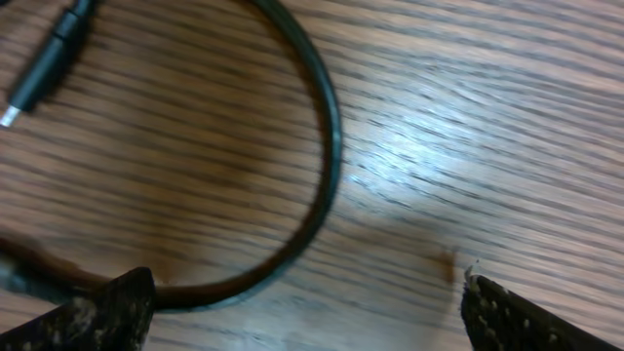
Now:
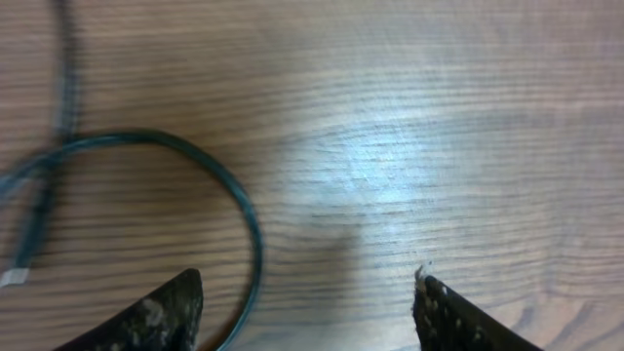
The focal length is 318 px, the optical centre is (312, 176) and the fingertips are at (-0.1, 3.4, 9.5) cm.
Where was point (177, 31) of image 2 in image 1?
out of view
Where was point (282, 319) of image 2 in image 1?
[324, 288]
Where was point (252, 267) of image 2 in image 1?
[310, 212]
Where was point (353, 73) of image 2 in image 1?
out of view
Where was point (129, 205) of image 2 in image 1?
[180, 76]
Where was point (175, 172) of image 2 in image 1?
[259, 53]
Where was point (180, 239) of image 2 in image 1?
[235, 146]
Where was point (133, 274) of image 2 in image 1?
[159, 169]
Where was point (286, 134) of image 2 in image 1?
[420, 51]
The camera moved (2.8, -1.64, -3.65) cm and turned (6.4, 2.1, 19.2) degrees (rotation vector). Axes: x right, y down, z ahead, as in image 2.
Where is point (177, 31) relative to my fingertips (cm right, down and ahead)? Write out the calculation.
Match in image 1: out of view, so can't triangulate
Estimated depth ≈ 13.1 cm
Right of the camera = (x − centre x) × depth / focal length = (177 − 312) × 13.1 / 318 = -5.6 cm
Down from the camera = (y − centre y) × depth / focal length = (31 − 176) × 13.1 / 318 = -6.0 cm
Offset = (right, down, depth) − fingertips = (-5.6, -6.0, 13.1) − (-0.1, 3.4, 9.5) = (-5.5, -9.4, 3.6) cm
Between the fingers? no
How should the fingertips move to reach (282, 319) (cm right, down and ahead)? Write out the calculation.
Match in image 1: (324, 288)
Lens distortion: small
With the camera's turn undone = (324, 288) rotated by (-6.4, -2.1, -19.2) degrees = (357, 320)
Parallax in x = 357 − 282 = 75 px
Pixels from centre = 357 − 312 = 45 px
Depth = (focal length × move right − pixels from centre × move ahead) / parallax = (318 × 2.8 − 45 × (-3.65)) / 75 = (890.4 − (-164.25)) / 75 = 1054.65 / 75 = 14.1 cm
Right of the camera = (x − centre x) × depth / focal length = (282 − 312) × 14.1 / 318 = -1.3 cm
Down from the camera = (y − centre y) × depth / focal length = (319 − 176) × 14.1 / 318 = 6.3 cm
Offset = (right, down, depth) − fingertips = (-1.3, 6.3, 14.1) − (-0.1, 3.4, 9.5) = (-1.2, 2.9, 4.6) cm
Between the fingers? no
